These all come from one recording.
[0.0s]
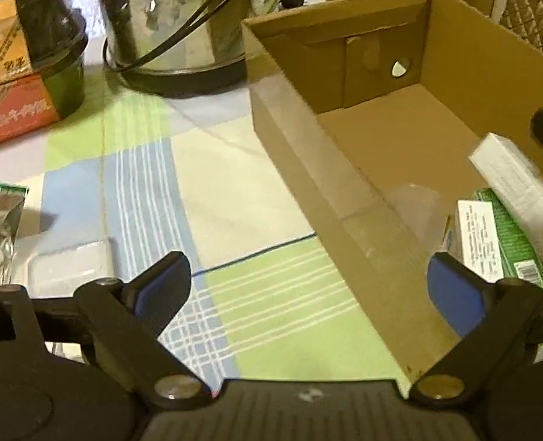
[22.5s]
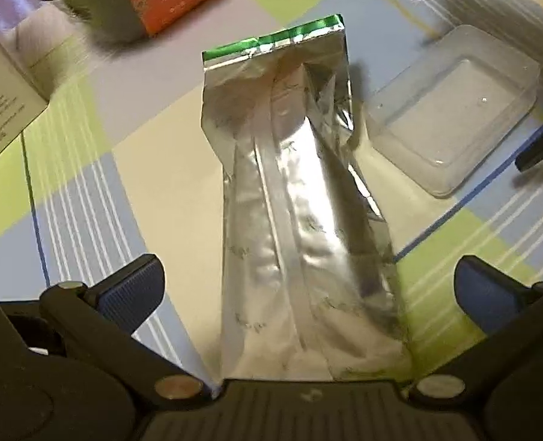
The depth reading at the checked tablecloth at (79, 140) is 0.300 m.
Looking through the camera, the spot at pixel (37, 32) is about 0.418 m away.
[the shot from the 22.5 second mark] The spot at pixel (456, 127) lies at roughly 0.209 m from the camera.
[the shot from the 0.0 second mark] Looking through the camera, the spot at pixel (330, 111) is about 0.470 m away.
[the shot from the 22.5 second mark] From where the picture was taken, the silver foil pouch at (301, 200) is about 0.164 m away.
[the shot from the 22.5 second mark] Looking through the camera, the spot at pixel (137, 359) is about 0.073 m away.
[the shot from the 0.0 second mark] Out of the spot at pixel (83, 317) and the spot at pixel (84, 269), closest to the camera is the spot at pixel (83, 317).
